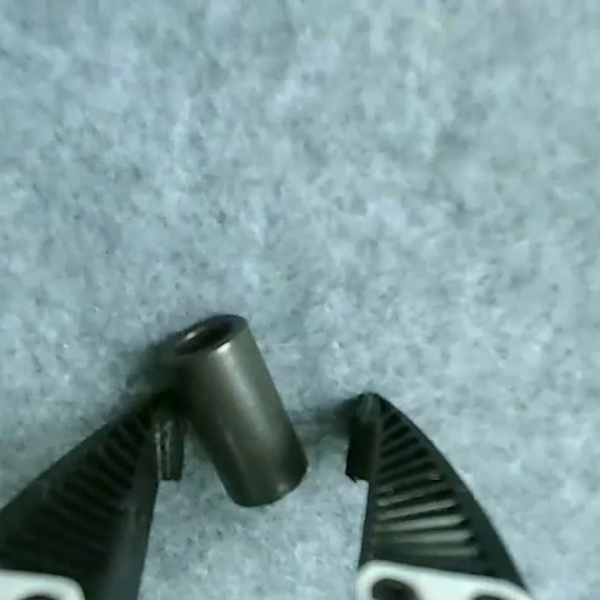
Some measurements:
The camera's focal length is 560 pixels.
real length of the single black sleeve	3.7 cm.
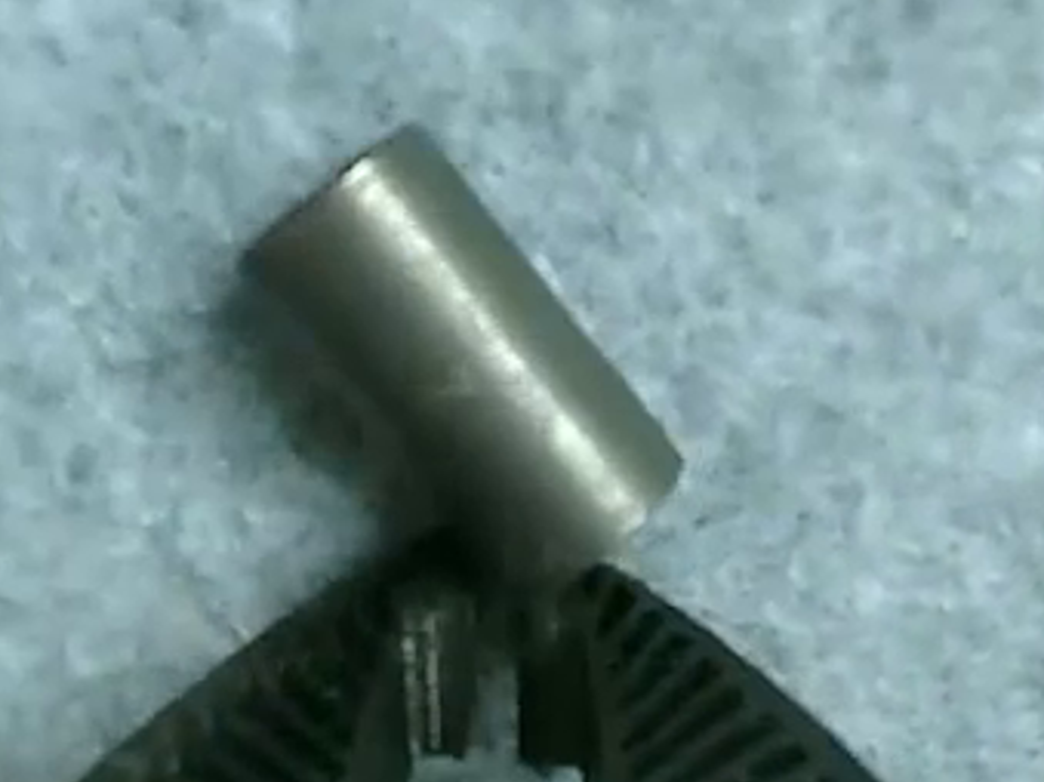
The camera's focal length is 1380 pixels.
real length of the dark grey sleeve	3.4 cm.
